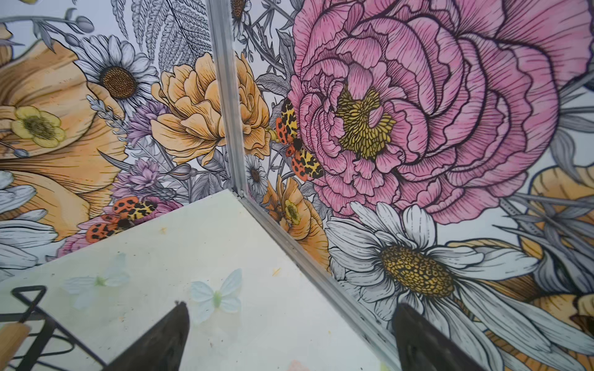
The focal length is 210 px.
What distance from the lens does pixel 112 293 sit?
399mm

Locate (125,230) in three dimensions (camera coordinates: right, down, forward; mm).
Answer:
(-425, 80, 532)

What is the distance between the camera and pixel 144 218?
550 mm

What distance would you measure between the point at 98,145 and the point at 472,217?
63.4 centimetres

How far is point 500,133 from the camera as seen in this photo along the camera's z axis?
197mm

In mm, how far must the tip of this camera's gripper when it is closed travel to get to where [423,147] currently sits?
249

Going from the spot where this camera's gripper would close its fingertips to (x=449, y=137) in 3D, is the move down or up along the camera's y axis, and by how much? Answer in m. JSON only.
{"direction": "up", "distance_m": 0.111}

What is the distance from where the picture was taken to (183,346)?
0.087 m

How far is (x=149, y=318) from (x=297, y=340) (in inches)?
10.42

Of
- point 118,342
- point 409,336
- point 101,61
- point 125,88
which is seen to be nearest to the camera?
point 409,336

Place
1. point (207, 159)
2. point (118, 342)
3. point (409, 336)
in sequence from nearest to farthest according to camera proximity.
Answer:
point (409, 336)
point (118, 342)
point (207, 159)

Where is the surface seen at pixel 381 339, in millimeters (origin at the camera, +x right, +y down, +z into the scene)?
(165, 245, 380)

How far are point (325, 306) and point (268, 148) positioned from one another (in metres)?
0.351

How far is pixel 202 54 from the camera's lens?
0.462 metres

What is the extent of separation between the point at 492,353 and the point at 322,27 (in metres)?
0.475

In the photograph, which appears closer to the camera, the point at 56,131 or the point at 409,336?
the point at 409,336

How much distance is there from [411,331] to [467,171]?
0.222m

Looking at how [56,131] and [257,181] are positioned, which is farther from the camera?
[257,181]

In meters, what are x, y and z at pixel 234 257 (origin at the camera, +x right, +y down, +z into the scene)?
(-0.127, 0.129, 0.471)

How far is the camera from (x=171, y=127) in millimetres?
491

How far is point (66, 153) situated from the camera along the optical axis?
0.392m

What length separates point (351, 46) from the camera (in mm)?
270

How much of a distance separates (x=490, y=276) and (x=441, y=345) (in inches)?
10.52

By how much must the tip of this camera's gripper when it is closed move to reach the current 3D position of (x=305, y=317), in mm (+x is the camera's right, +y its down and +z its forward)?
(28, 159, 292)

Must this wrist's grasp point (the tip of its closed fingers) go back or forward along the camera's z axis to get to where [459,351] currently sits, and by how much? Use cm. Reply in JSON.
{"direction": "back", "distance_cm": 3.1}

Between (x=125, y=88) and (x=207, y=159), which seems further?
(x=207, y=159)

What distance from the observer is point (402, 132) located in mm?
263
